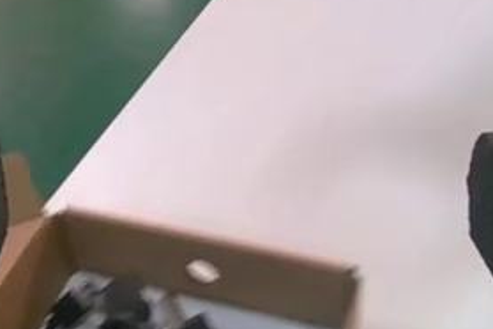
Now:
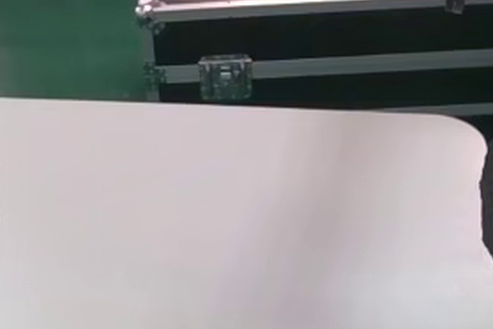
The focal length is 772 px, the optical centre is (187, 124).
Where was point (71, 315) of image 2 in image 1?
[423, 203]
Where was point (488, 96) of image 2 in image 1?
out of view
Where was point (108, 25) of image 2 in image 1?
out of view
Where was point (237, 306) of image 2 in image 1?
out of view
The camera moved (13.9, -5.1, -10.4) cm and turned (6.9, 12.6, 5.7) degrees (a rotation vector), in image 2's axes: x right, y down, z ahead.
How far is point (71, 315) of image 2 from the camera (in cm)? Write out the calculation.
Same point in image 1: (423, 203)
Lens distortion: small
Corrected for the turn = (423, 203) rotated by (-6.9, -12.6, -5.7) degrees = (260, 278)
Shift in x = 260 − 71 = 189 px
Pixels from centre = 260 − 187 = 73 px
Depth = (focal length × move right − pixels from centre × move ahead) ÷ shift = (772 × 13.9 − 73 × (-10.4)) ÷ 189 = (10730.8 − (-759.2)) ÷ 189 = 11490 ÷ 189 = 60.8 cm
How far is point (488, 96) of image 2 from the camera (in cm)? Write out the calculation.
Same point in image 1: out of view, so can't triangulate
Estimated depth ≈ 177.2 cm
